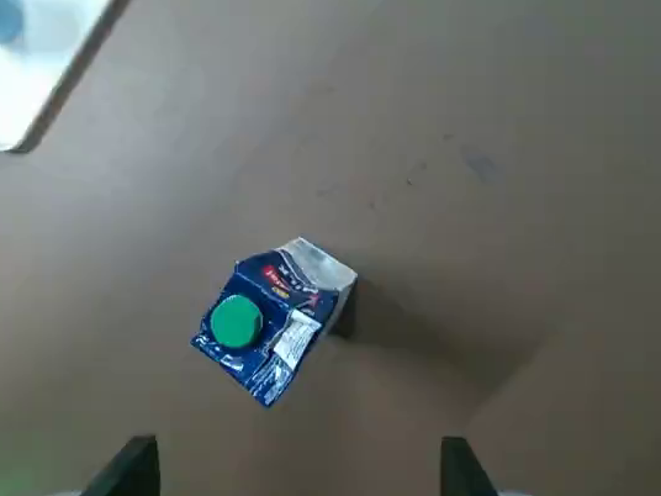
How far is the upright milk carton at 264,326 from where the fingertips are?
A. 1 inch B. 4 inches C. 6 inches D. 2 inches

C.

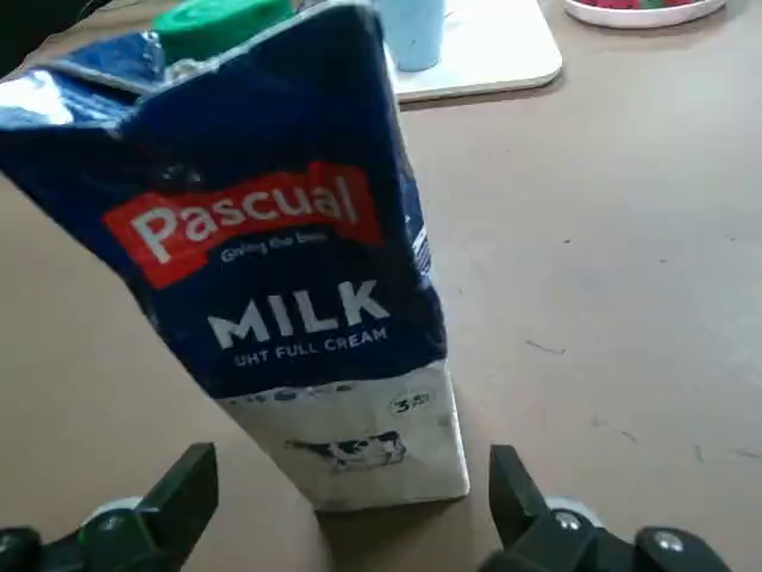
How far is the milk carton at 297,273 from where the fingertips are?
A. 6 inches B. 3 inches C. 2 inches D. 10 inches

B.

